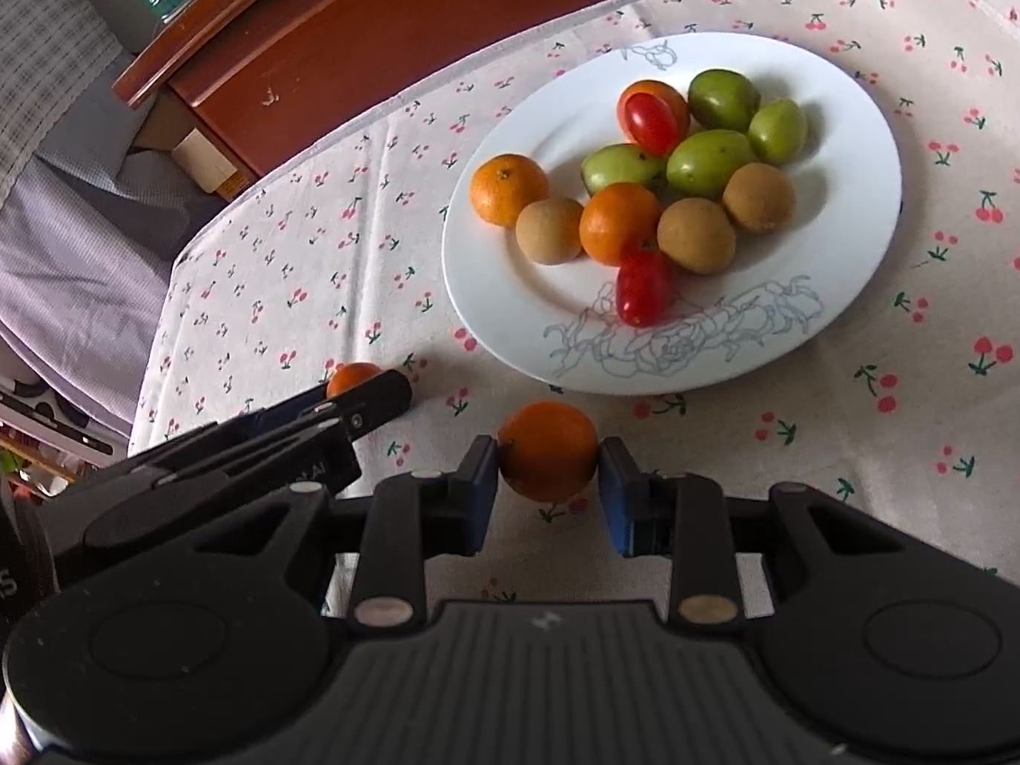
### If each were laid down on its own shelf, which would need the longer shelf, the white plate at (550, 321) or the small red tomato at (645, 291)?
the white plate

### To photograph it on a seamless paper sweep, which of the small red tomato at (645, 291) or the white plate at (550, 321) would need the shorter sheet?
the small red tomato

